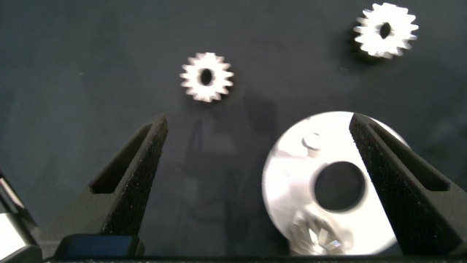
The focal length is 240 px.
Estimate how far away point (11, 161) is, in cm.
25.5
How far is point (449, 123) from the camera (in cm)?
21.0
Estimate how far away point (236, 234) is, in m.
0.236
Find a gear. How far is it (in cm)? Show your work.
Position in the image: (206, 75)
Opposite edges: (206, 52), (206, 101)
Apparent size = 101 − 52 = 49 px
Real size ≈ 4.2 cm
Depth = focal length × real size ÷ apparent size = 240 × 4.2 ÷ 49 = 20.6 cm
